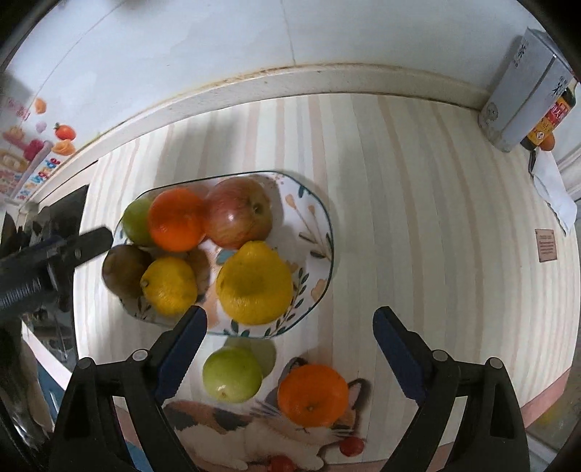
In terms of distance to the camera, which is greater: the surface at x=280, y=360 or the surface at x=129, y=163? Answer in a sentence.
Ranking the surface at x=280, y=360 and the surface at x=129, y=163 by depth, the farther comes out as the surface at x=129, y=163.
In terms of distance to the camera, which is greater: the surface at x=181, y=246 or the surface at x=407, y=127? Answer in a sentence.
Ranking the surface at x=181, y=246 and the surface at x=407, y=127 by depth, the farther comes out as the surface at x=407, y=127.
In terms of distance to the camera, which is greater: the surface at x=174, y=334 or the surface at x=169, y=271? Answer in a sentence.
Ranking the surface at x=174, y=334 and the surface at x=169, y=271 by depth, the farther comes out as the surface at x=169, y=271.
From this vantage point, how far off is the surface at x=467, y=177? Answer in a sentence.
The estimated depth of the surface at x=467, y=177 from the camera is 205 mm.
